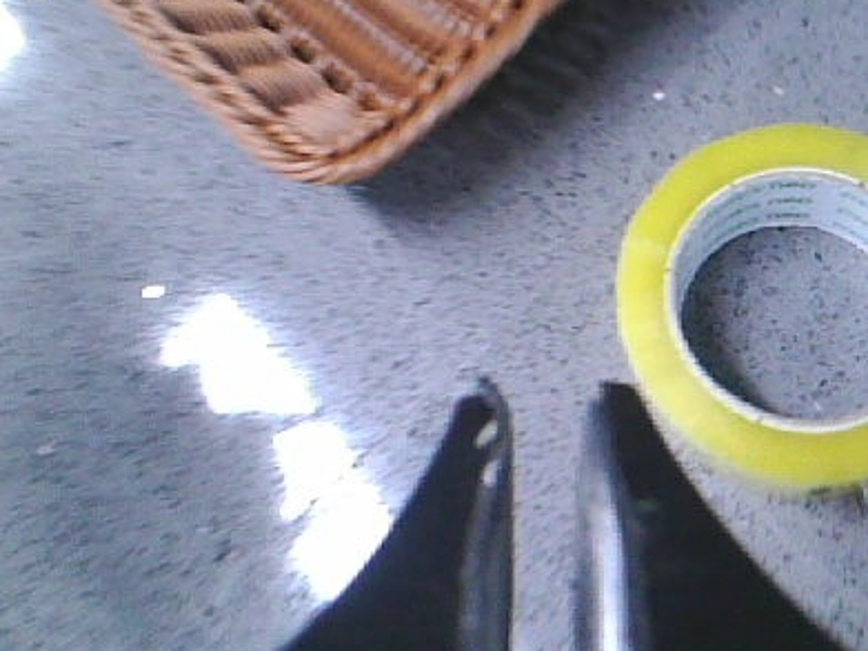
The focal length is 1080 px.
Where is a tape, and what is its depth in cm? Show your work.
Position in the image: (842, 183)
Endpoints: (808, 125), (808, 487)
Size in pixels = 487 - 125 = 362 px
True size ≈ 11.2 cm
Distance from the camera = focal length · true size / size in pixels = 1080 · 11.2 / 362 = 33.4 cm
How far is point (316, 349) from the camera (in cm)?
40.0
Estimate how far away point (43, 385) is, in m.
0.413
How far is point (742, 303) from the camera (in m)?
0.381
